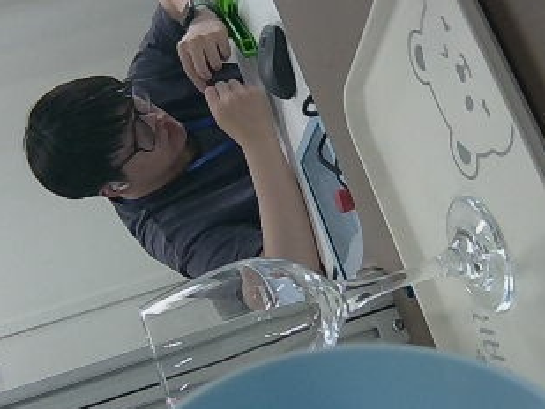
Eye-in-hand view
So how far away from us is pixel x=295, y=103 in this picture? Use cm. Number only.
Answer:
115.8
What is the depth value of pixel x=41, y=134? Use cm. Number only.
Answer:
136.3
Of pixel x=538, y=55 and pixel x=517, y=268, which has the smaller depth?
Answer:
pixel x=538, y=55
